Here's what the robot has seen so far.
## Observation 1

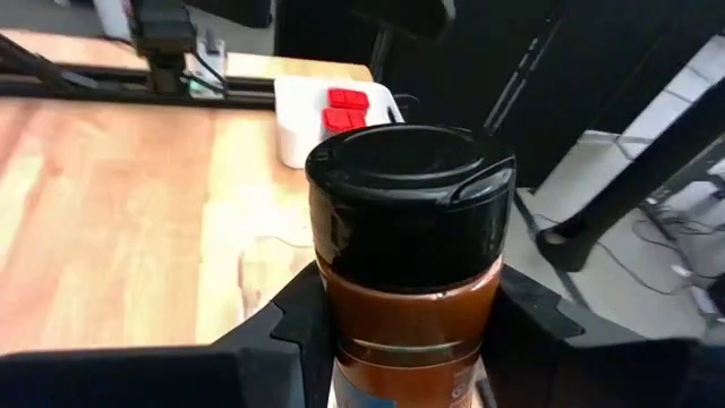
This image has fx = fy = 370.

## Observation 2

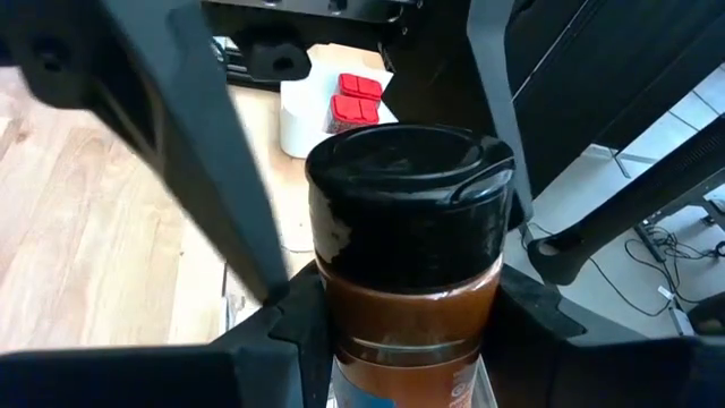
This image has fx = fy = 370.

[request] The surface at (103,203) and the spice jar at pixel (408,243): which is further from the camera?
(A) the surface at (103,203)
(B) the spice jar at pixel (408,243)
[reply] A
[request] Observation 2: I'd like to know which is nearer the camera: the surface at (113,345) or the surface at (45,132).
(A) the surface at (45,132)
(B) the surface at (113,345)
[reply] B
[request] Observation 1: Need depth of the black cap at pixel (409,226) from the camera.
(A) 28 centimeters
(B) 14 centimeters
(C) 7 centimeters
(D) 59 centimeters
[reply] C
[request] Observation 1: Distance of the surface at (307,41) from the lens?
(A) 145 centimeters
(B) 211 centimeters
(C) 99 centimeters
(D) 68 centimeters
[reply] A
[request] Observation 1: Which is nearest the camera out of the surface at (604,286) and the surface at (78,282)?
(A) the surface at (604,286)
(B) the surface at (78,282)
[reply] B
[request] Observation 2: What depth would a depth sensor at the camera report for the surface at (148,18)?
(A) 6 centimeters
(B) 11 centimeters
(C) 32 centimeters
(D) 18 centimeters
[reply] A
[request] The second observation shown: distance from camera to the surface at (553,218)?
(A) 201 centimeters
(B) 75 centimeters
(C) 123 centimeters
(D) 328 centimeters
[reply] A
